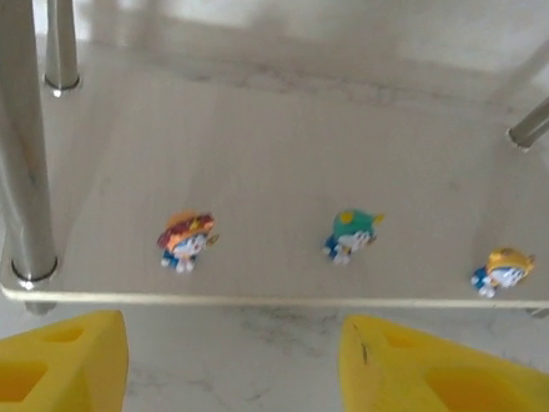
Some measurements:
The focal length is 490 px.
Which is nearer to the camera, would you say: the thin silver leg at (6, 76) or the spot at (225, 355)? the thin silver leg at (6, 76)
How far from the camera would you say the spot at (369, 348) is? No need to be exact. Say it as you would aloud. eight centimetres
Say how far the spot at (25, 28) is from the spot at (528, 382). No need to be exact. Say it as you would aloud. seventeen centimetres
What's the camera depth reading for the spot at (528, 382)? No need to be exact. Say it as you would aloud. seven centimetres
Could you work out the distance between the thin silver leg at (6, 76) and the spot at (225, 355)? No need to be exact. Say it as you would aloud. twenty-eight centimetres
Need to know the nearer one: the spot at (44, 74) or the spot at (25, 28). the spot at (25, 28)
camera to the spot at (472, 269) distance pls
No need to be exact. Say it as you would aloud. forty-two centimetres
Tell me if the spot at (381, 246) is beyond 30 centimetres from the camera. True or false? true
